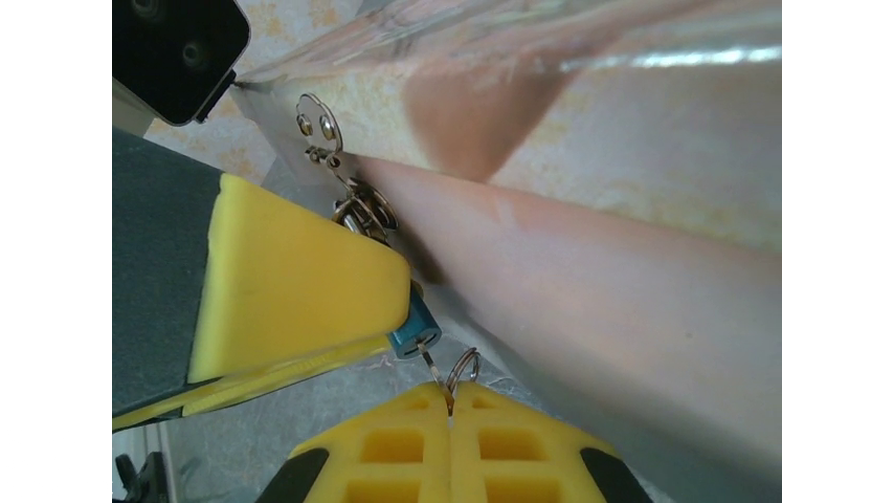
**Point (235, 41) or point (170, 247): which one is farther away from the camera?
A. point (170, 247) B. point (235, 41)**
B

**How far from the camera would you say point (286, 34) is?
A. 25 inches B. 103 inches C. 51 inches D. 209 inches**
A

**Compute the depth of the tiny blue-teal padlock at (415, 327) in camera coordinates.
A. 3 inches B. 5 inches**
A

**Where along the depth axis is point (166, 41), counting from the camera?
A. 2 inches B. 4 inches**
B

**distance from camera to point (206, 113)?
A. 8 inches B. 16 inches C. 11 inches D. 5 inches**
D

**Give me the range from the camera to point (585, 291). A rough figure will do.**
2 inches

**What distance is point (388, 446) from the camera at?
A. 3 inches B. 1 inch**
A

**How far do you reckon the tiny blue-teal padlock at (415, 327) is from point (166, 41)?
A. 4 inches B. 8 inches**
A

